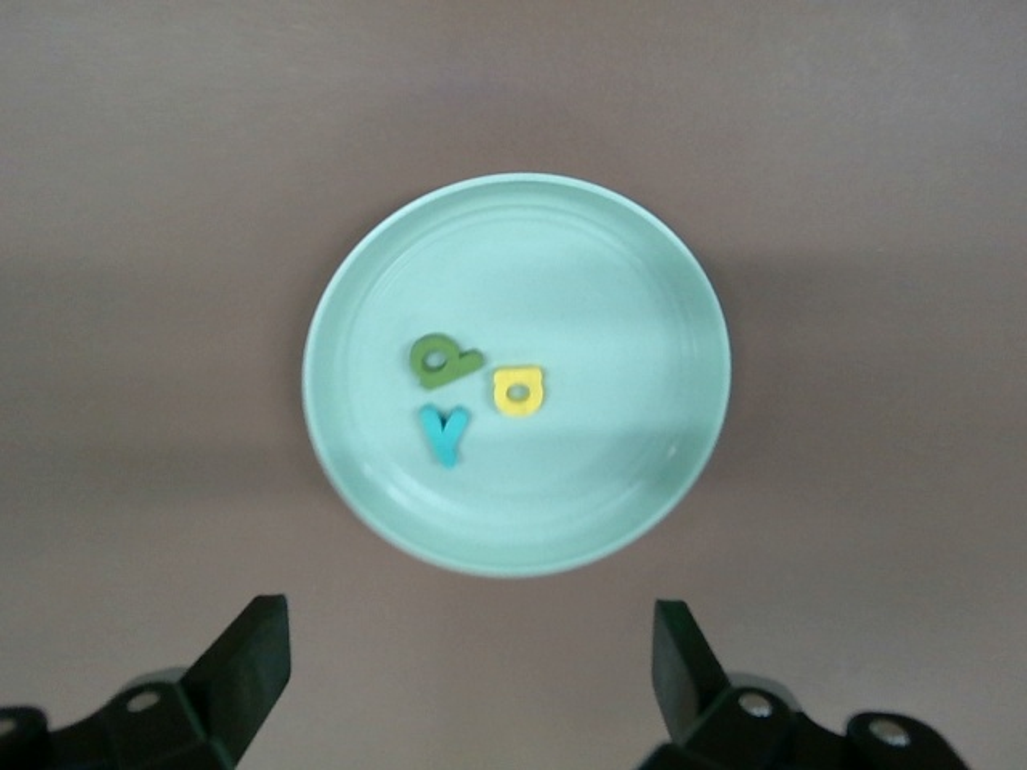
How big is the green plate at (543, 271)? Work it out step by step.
Physical span ≈ 19.8 cm
Opposite edges: (304, 375), (729, 375)
Apparent span = 729 - 304 = 425 px
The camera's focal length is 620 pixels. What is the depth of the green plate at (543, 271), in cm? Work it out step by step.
Distance = focal length × physical span / apparent span = 620 × 19.8 / 425 = 28.9 cm
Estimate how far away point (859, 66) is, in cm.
27.6
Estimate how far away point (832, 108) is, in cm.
28.2
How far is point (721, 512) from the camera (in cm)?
35.2
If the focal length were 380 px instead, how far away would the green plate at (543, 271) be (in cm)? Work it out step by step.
Distance = focal length × physical span / apparent span = 380 × 19.8 / 425 = 17.7 cm
